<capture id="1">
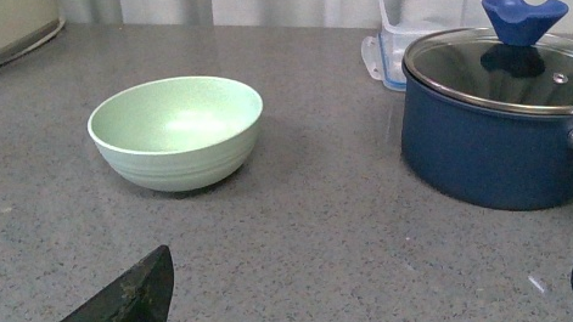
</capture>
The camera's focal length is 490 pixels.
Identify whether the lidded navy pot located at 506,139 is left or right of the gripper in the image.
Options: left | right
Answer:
right
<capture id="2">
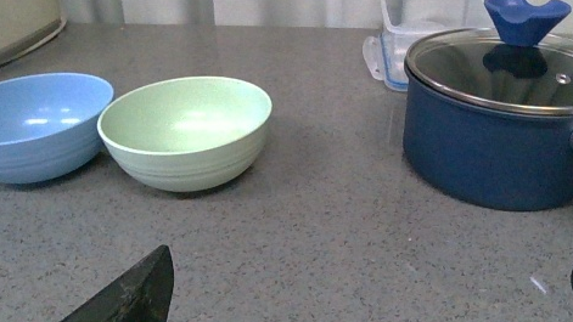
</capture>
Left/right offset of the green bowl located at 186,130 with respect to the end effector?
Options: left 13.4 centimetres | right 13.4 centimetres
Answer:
left 13.4 centimetres
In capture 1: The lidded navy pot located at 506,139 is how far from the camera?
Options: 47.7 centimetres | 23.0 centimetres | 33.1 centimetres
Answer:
33.1 centimetres
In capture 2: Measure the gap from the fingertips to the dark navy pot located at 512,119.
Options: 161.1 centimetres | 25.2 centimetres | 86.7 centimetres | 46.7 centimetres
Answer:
25.2 centimetres
